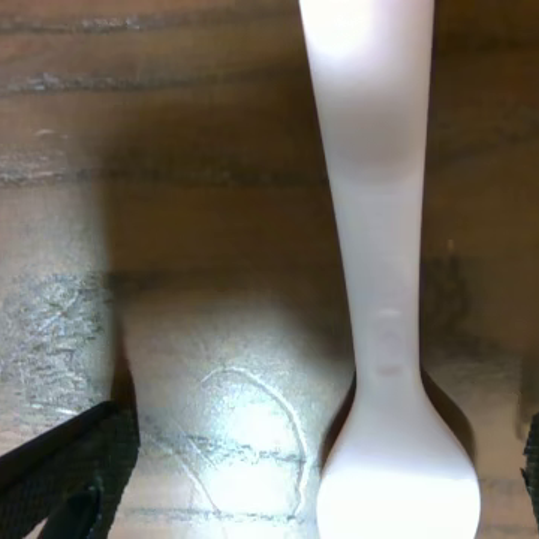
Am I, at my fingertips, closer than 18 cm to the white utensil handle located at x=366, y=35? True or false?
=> True
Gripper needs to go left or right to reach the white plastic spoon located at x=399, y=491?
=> Right
